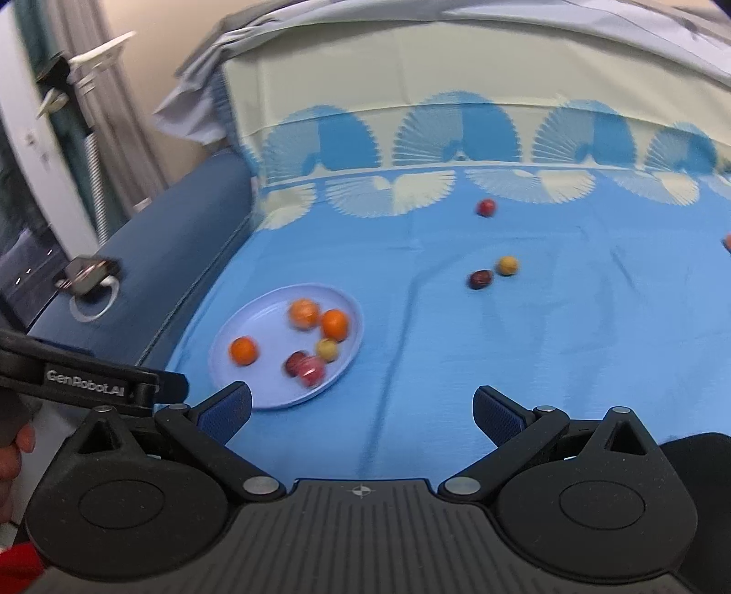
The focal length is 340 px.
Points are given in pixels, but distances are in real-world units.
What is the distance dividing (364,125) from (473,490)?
718 mm

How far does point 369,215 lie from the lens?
0.620m

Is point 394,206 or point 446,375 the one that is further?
point 394,206

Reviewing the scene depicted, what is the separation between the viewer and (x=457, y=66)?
1.779 ft

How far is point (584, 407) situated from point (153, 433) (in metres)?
0.329

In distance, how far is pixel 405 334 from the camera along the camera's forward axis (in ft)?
1.284

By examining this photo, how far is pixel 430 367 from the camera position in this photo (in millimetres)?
346

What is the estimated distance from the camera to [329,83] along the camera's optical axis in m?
0.603

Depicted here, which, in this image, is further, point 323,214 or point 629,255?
point 323,214

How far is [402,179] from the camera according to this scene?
0.677 metres

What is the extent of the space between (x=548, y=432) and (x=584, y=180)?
26.81 inches

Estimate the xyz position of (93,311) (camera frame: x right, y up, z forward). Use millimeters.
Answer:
(-343, -6, 336)

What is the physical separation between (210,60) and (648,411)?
38.78 inches

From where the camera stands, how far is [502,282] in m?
0.414

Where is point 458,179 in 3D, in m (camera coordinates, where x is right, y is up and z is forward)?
(0.190, 0.257, 0.639)

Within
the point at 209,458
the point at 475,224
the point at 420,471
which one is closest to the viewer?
the point at 209,458

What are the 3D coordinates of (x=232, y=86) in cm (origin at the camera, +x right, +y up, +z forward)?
(-30.4, 51.2, 63.2)

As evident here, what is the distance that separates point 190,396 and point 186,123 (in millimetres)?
689

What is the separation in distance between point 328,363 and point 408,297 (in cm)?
13.7

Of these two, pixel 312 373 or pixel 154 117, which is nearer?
pixel 312 373

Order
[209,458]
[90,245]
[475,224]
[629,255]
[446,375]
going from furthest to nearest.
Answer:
[90,245], [475,224], [629,255], [446,375], [209,458]

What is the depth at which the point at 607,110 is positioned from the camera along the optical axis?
501 millimetres

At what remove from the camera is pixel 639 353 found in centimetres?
27.9
